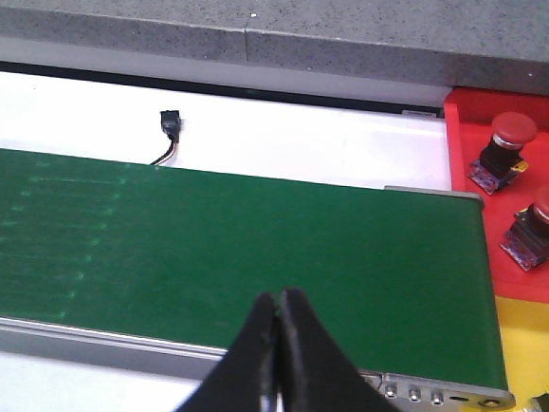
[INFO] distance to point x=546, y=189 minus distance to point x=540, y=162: -116 millimeters
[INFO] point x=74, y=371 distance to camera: 365 millimeters
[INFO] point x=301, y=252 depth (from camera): 346 millimeters
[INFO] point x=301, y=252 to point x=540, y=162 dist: 298 millimeters
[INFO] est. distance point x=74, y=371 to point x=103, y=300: 83 millimeters
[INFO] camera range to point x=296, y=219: 364 millimeters
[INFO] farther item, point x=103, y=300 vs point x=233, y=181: Point x=233, y=181
